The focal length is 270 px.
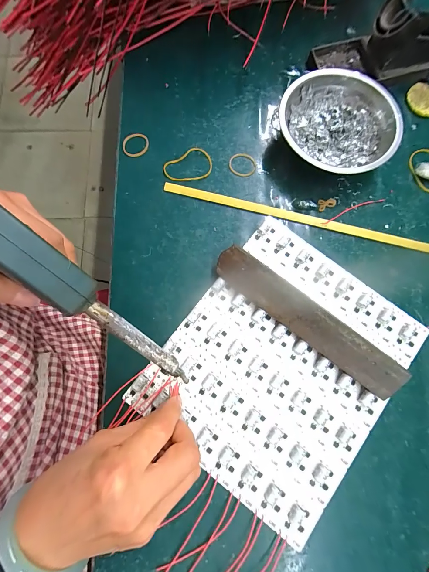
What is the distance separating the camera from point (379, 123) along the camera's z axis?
302 mm

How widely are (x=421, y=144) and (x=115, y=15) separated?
0.410m

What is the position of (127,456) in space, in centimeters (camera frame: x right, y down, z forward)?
(-5.5, 10.7, 17.0)

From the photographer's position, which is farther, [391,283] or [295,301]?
[391,283]

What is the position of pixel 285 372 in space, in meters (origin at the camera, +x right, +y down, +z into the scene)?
(0.070, 0.084, 0.263)

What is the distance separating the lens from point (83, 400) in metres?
0.297

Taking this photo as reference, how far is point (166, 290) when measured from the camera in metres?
0.277

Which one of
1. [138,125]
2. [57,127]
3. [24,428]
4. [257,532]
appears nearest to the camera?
[257,532]

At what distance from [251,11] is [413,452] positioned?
1.805ft

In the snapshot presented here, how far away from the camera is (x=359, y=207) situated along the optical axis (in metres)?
0.304

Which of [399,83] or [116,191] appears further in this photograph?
[399,83]

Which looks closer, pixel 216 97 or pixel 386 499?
pixel 386 499

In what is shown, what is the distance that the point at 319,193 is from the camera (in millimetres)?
306

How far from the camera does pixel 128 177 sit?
1.002 feet

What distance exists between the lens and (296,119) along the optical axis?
0.314 meters

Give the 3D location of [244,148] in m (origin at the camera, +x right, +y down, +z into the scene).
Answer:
(0.035, -0.162, 0.317)

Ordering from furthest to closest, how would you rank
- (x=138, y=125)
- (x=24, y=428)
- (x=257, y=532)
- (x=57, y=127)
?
(x=57, y=127) → (x=138, y=125) → (x=24, y=428) → (x=257, y=532)

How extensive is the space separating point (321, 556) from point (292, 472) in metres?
0.070

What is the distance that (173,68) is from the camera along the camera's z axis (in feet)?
1.108

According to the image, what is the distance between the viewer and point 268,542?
0.765 ft

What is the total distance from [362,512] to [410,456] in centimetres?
6.7

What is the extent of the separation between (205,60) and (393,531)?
548mm

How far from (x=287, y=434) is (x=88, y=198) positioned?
1.176m
